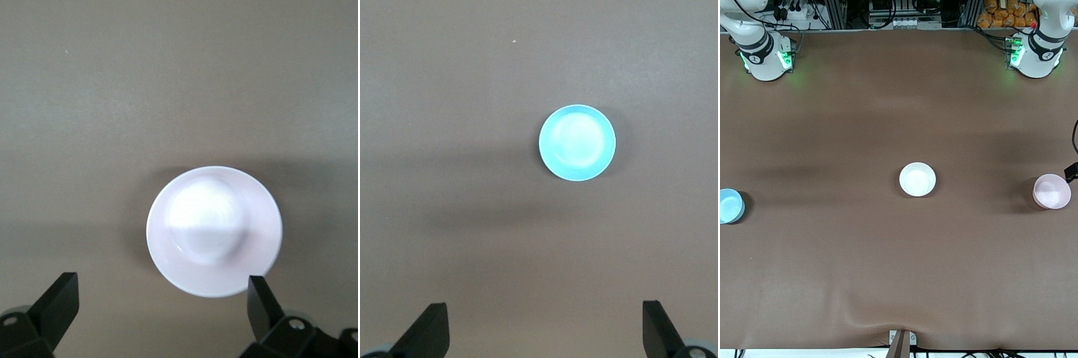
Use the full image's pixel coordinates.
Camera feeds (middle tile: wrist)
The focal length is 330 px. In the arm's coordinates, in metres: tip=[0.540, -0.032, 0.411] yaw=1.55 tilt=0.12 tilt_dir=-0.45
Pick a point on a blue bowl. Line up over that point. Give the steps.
Blue bowl: at (577, 144)
Spot straight below the gripper: (570, 170)
Gap right in the image ~ 0.012 m
Gap up in the image ~ 0.041 m
Image right, in the arm's axes = (cos(yaw), sin(yaw)) = (cos(1.55), sin(1.55)) = (0.021, 1.000)
Image up, in the arm's axes = (-sin(yaw), cos(yaw)) = (-1.000, 0.021)
Move = gap right * image right + gap up * image up = 0.012 * (0.021, 1.000) + 0.041 * (-1.000, 0.021) = (-0.041, 0.013) m
New position = tip + move = (0.540, -0.032) + (-0.041, 0.013) = (0.499, -0.019) m
Distance to move = sqrt((-0.041)**2 + 0.013**2) = 0.043 m
Lined up before moving (within 0.02 m)? 0.043 >= 0.02, so no
